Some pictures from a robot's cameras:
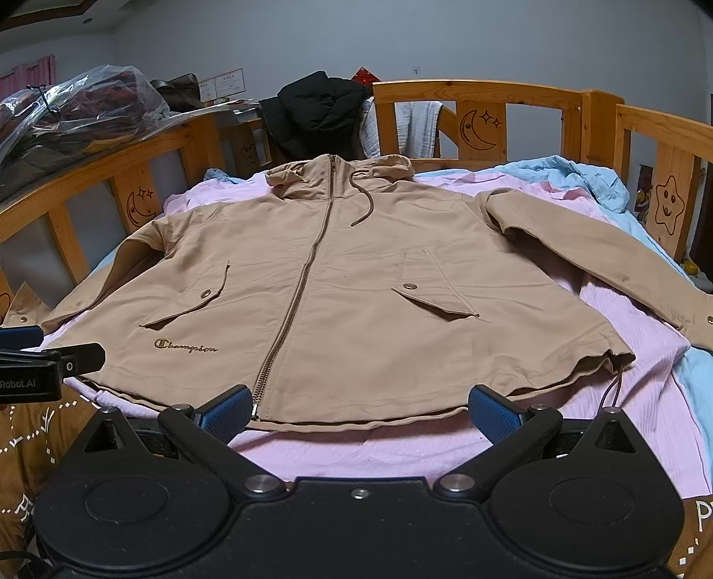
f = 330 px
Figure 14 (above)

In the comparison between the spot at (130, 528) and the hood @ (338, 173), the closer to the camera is the spot at (130, 528).
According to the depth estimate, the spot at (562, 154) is 65.4 cm from the camera.
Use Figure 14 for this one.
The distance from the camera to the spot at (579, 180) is 56.5 cm.
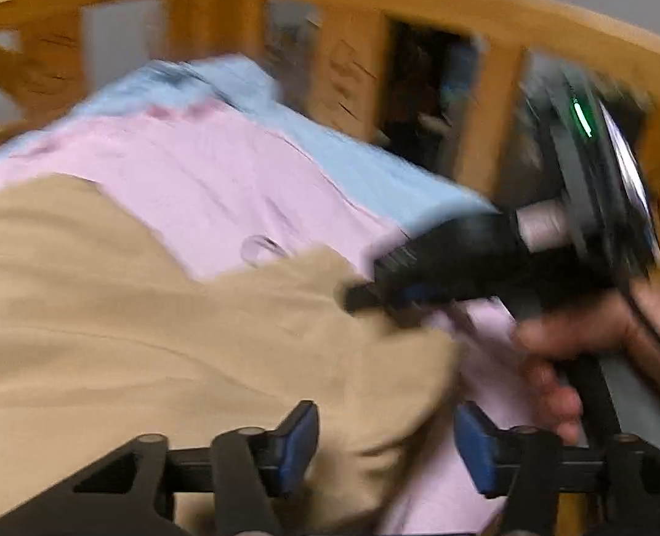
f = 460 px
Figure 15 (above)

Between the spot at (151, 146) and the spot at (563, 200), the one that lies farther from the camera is the spot at (151, 146).
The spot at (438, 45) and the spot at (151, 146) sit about 196.3 cm from each other.
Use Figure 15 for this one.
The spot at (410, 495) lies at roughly 21.7 cm from the camera.
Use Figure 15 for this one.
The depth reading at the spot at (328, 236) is 38.0 cm.
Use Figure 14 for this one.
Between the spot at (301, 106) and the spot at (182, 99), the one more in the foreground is the spot at (182, 99).
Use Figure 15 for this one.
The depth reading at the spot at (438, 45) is 207.6 cm.
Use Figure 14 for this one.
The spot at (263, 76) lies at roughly 208.7 cm from the camera.
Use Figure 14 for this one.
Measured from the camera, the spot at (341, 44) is 185.8 cm away.
